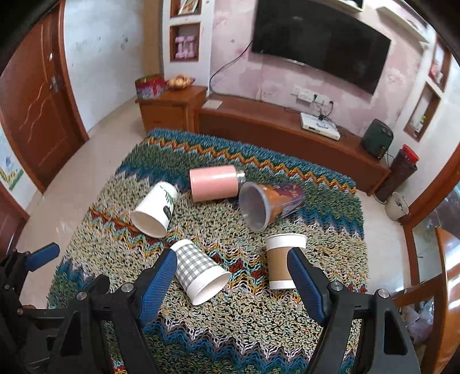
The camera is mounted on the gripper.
**On a centred gripper, which side is a bumper pad against the white paper cup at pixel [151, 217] least needed, right or left?
A) left
B) right**
B) right

**To centre the white paper cup in a zoomed-in view, which direction should the view window pan, right or left?
A) right
B) left**
B) left

